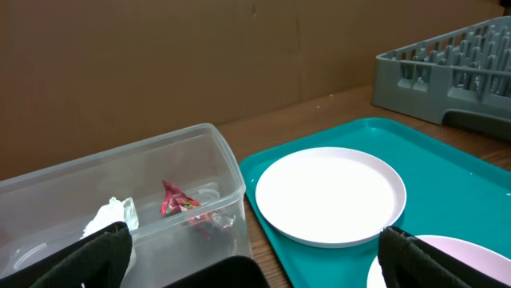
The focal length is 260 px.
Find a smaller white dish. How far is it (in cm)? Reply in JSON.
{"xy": [330, 191], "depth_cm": 35.0}
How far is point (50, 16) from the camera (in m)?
0.447
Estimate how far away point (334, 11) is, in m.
0.594
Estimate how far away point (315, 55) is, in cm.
62.6
